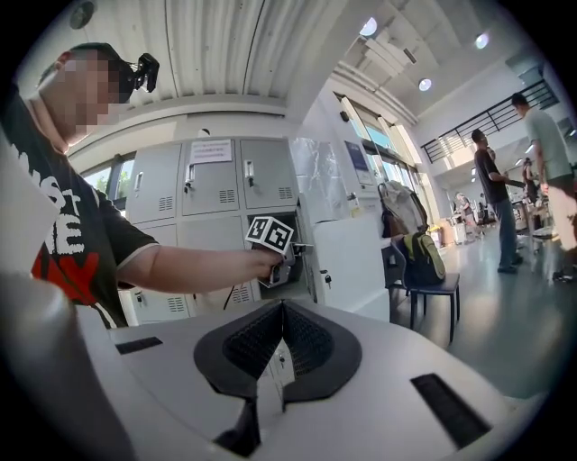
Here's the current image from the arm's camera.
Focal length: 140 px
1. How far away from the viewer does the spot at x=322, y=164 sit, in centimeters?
92.5 cm
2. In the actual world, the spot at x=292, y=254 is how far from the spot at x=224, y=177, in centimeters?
52.9 cm
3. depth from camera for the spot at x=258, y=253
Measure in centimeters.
30.4 cm
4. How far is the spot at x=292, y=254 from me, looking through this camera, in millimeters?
327 mm
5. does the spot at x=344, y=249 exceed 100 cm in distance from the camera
No
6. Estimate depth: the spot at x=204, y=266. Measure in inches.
9.9 in
